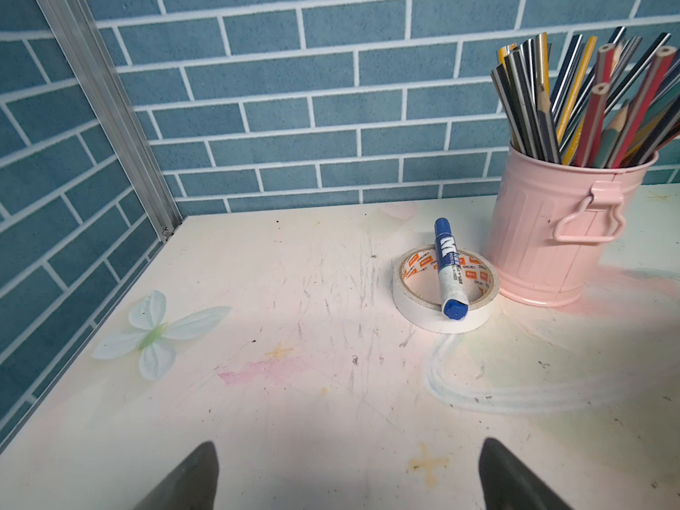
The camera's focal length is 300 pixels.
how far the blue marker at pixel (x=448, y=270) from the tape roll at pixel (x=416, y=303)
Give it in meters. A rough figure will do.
Approximately 0.04 m.
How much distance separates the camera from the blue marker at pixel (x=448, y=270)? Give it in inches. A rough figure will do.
Approximately 10 in.
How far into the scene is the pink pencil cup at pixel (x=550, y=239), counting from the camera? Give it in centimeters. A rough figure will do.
Approximately 23 cm.
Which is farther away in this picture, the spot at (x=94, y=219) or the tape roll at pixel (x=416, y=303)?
The spot at (x=94, y=219).
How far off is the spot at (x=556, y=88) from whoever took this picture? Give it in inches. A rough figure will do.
Approximately 10 in.
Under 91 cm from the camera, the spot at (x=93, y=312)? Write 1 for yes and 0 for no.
1
